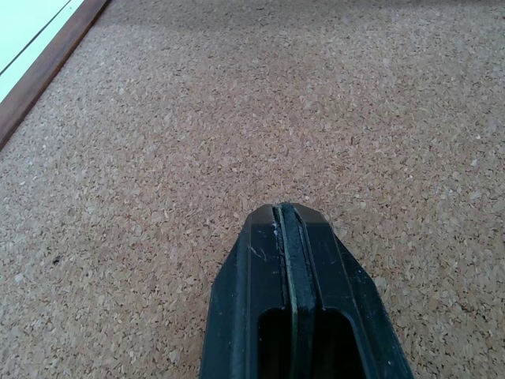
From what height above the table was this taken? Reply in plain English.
It's 9.5 centimetres up.
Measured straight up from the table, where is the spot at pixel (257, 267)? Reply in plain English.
It's 3.1 centimetres up.
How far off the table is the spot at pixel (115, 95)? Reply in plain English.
It's 0.0 centimetres up.
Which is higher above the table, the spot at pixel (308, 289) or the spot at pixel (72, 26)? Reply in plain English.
It's the spot at pixel (308, 289).
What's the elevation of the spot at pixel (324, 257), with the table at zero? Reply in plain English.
Its height is 2.8 centimetres.
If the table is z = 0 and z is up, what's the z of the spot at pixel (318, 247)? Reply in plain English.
It's 2.6 centimetres up.
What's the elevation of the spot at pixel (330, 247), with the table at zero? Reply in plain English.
It's 2.5 centimetres up.
